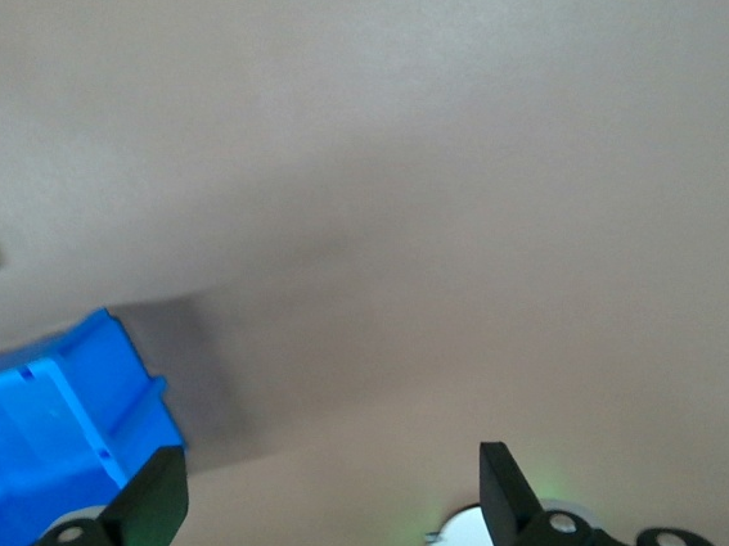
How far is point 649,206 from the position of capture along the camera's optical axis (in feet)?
1.875

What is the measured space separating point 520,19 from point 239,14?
0.294 meters

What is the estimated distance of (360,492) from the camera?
73.8cm

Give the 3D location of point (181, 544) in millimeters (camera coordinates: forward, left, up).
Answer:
(792, 292, -435)

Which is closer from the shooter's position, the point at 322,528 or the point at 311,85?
the point at 311,85

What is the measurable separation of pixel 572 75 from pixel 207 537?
829 mm

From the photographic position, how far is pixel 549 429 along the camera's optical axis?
685 mm

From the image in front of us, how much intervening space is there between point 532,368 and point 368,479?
0.290 metres

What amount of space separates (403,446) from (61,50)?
2.122 ft

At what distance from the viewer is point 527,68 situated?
1.731 feet

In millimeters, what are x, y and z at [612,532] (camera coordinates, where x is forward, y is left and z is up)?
(743, -375, -392)

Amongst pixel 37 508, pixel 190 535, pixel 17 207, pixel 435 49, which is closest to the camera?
pixel 435 49

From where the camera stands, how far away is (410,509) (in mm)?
745

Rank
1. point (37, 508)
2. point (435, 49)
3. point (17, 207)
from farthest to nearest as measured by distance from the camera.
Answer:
1. point (37, 508)
2. point (17, 207)
3. point (435, 49)

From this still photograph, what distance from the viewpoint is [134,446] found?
1.962 feet

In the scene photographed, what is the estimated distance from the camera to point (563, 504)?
0.725 m

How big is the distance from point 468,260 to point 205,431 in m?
0.443

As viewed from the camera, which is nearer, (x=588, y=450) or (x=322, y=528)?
(x=588, y=450)

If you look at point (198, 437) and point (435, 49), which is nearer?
point (435, 49)

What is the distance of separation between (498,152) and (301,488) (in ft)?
1.808

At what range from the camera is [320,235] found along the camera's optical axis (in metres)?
0.603

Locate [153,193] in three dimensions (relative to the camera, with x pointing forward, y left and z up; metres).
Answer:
(0.595, 0.252, 0.096)

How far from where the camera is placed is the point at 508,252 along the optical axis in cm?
60.0
